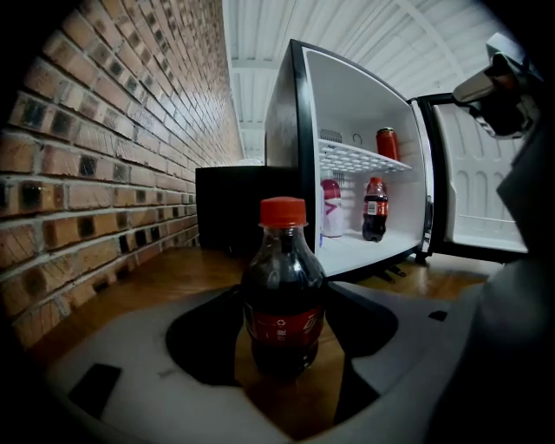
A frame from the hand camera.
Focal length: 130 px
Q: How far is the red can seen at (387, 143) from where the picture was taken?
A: About 0.275 m.
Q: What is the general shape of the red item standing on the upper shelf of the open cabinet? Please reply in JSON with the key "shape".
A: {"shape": "cylindrical"}
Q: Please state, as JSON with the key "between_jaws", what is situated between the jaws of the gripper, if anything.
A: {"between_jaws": "bottle of dark liquid with a red cap"}
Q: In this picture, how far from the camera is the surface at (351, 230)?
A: Around 0.403 m.
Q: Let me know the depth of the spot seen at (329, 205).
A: About 0.325 m.
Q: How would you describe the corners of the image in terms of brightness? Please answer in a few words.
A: Dark, with heavy vignetting.
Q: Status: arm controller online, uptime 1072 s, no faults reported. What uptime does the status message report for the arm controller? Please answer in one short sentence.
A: The reported uptime is 1072 s.
